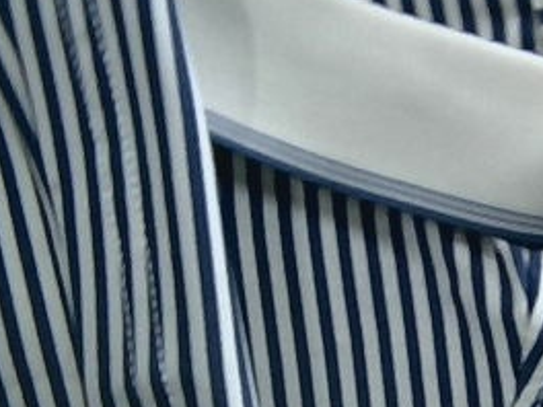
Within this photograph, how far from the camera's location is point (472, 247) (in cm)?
20.3

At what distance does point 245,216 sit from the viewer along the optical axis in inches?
8.38

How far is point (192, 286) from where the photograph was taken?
19.9 centimetres

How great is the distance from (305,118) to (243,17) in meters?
0.03

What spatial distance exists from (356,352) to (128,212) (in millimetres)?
57

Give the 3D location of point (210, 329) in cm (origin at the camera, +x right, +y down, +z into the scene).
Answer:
(-1.2, 2.6, 19.7)

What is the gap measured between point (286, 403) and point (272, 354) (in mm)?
11

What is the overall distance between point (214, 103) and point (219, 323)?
1.93 inches

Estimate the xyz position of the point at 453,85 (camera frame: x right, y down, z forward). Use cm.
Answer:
(3.9, -2.5, 20.3)

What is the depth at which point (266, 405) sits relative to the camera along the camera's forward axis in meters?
0.21

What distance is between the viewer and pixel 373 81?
0.21 meters

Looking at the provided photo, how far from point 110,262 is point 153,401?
31 mm

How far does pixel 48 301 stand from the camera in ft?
0.70

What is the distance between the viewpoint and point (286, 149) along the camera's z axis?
21.0 centimetres

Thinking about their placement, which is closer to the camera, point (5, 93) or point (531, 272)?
point (531, 272)

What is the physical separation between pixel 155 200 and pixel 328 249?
0.125 feet

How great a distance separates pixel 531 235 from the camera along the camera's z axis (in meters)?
0.20

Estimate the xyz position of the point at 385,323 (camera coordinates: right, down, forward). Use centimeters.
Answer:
(2.5, 2.6, 20.5)

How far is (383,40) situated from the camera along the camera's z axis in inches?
8.20
